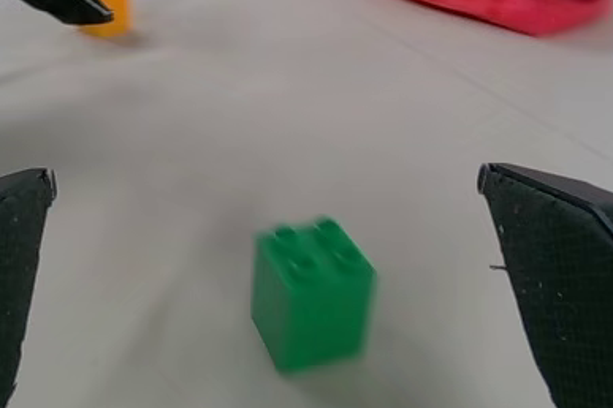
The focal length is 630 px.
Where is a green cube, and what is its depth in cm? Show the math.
Location: (311, 272)
Edge pixels: (296, 227), (330, 361)
Size in pixels = sqrt((330 - 296)^2 + (361 - 227)^2) = 138 px
Physical size ≈ 4.6 cm
Depth = focal length * physical size / size in pixels = 630 * 4.6 / 138 = 21.0 cm
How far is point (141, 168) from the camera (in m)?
0.314
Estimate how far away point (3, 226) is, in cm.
8.2
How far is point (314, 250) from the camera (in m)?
0.204
